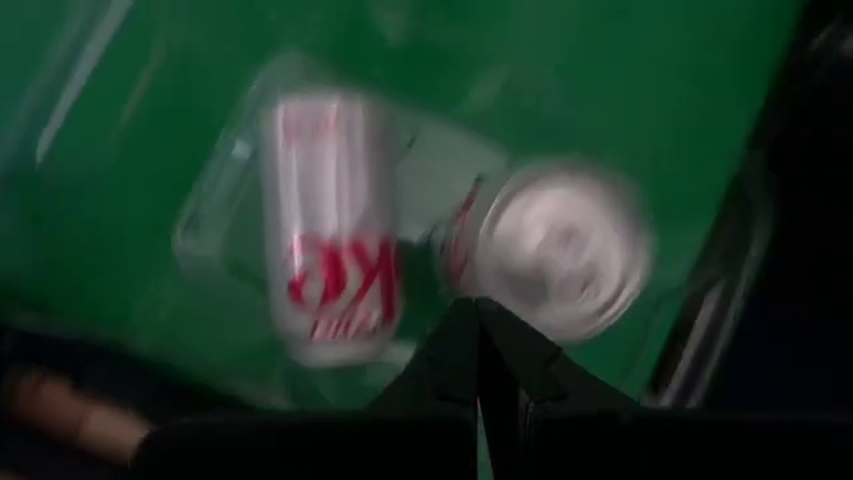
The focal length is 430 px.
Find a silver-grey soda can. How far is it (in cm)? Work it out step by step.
Location: (327, 142)
Endpoints: (266, 230), (392, 224)
Size in the image = √((392 - 266)² + (230 - 224)²) = 126 px
Real size ≈ 5.9 cm
Distance from the camera = focal length × real size / size in the image = 430 × 5.9 / 126 = 20.1 cm
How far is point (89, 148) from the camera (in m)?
0.247
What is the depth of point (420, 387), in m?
0.063
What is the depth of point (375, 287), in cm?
20.5
